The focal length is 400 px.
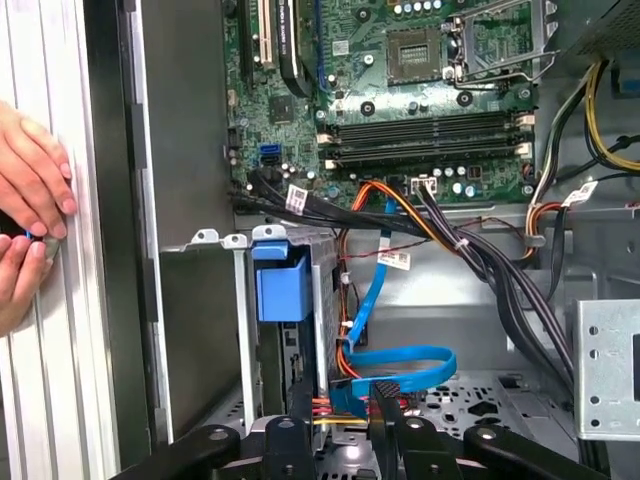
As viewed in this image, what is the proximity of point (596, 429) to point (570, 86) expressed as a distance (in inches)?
9.85

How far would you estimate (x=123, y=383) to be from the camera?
19.8cm

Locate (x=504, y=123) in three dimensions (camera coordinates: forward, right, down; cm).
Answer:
(29.5, 14.0, -9.1)

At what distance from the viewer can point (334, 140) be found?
1.033 ft

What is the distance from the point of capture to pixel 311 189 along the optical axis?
1.086 feet

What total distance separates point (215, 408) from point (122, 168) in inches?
6.90

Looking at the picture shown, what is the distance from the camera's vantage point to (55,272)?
1.341 ft

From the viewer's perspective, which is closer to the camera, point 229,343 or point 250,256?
point 250,256

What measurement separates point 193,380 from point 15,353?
296 mm

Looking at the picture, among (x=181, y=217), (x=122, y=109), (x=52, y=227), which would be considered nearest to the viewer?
(x=122, y=109)

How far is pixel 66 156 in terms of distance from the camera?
398mm

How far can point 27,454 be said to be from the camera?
429 millimetres

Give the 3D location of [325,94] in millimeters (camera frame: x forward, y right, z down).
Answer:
(327, 7, -124)

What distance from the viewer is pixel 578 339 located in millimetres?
169

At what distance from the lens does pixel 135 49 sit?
192 mm

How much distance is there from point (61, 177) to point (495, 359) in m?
0.440

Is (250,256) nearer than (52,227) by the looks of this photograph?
Yes

